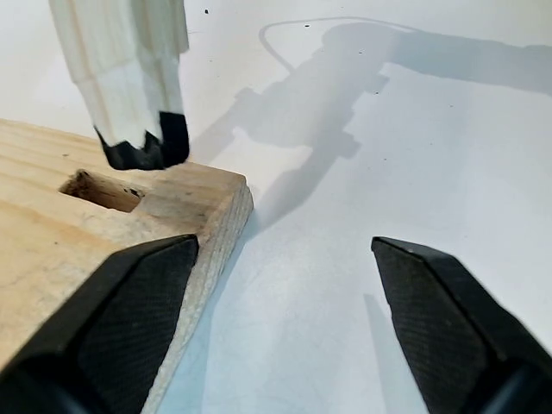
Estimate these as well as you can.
Which has more distance from the camera: point (241,349) or point (427,386)? Answer in JSON.
Answer: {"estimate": "point (241,349)"}
Less than 2 in from the camera: is that where point (372,205) is? Answer in JSON.
Answer: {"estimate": false}
In terms of distance from the camera, by what margin does point (404,181) exceed point (319,296) (inches)? Answer in JSON.
Answer: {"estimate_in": 1.3}
Please tell me the depth of point (467,108) as seen from the camera. I need it in inches. Answer in JSON.
Answer: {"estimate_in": 7.2}
Distance from point (32,260) to point (319,296) (inches)? Answer in JSON.
Answer: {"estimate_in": 4.7}
